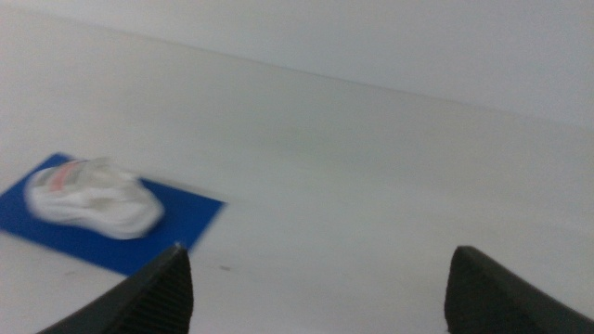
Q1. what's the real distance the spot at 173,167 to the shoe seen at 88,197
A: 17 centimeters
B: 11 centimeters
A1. B

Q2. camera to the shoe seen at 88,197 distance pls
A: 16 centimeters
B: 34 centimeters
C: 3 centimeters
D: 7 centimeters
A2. B

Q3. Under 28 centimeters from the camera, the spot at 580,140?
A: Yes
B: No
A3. B

